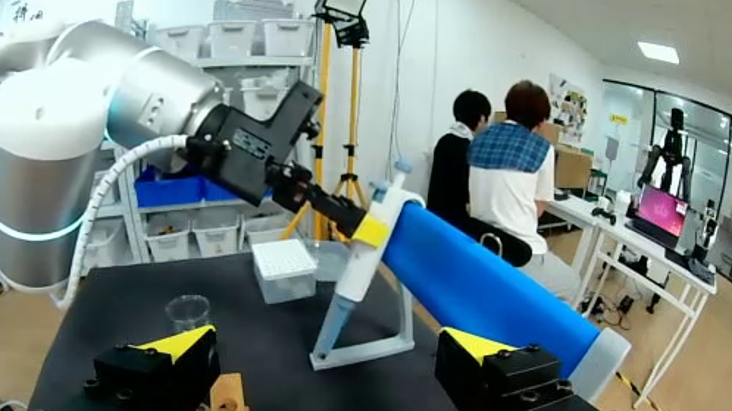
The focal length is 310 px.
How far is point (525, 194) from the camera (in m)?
0.980
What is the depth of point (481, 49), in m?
2.540
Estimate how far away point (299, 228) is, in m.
2.272
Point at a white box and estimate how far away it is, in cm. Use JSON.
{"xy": [285, 267], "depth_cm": 56.4}
